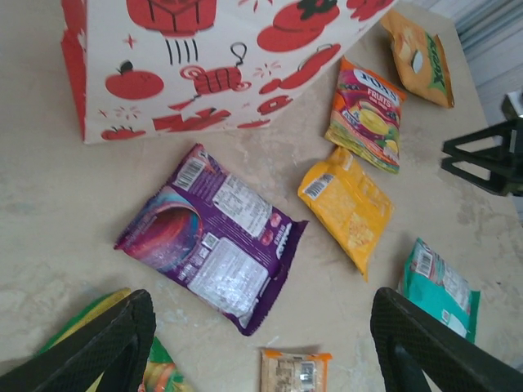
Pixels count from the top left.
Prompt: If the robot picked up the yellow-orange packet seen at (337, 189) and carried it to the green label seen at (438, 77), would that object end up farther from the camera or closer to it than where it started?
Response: Farther.

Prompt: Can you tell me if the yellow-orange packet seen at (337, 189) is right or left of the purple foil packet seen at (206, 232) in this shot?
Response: Right.

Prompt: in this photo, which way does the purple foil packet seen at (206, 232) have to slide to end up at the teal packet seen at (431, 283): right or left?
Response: Right.

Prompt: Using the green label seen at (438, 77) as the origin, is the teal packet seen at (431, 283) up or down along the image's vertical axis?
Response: Down.

